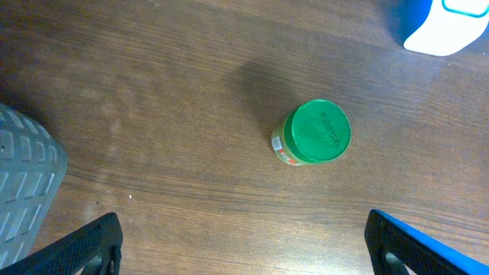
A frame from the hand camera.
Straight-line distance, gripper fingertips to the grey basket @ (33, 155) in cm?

21.4

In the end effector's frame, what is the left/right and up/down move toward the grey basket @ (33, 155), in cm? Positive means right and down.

[-18.1, 3.4]

